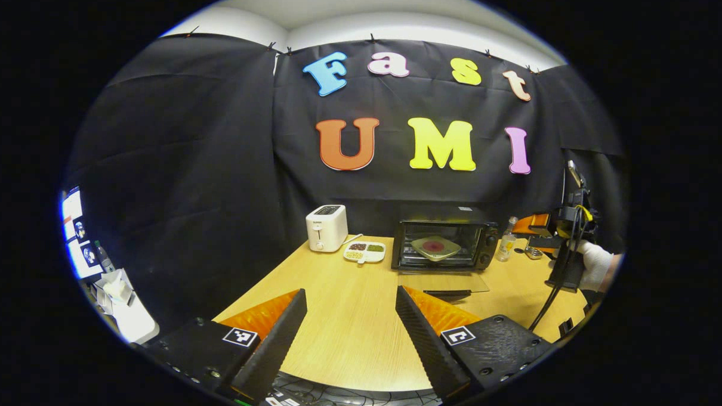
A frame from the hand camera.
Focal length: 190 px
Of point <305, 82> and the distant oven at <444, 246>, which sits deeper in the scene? point <305, 82>
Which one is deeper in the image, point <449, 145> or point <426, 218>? point <449, 145>
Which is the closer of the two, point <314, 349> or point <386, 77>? point <314, 349>
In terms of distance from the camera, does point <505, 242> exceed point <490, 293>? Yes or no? yes
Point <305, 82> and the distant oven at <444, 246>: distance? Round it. 109 cm
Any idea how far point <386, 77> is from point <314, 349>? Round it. 119 cm
